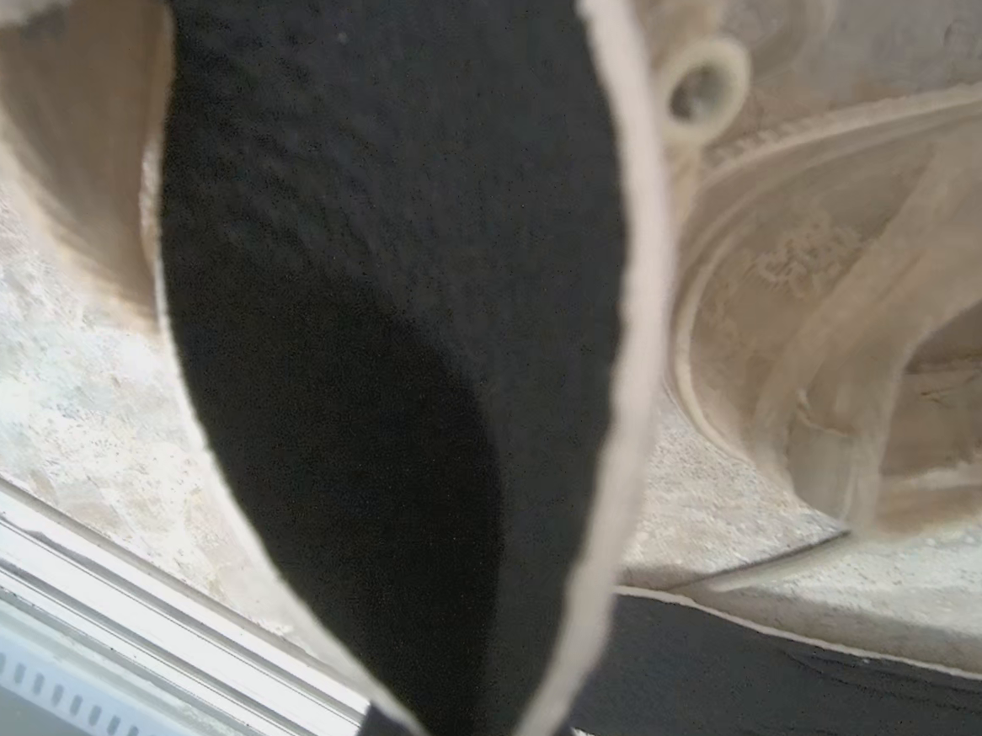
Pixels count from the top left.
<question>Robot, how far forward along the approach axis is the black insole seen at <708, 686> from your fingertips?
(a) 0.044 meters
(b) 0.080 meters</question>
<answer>b</answer>
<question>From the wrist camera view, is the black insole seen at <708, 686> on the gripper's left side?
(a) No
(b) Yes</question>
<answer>a</answer>
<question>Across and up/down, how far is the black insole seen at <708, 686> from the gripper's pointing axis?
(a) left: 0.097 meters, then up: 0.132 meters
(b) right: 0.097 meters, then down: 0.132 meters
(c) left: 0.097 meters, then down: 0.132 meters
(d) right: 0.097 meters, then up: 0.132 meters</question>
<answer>b</answer>
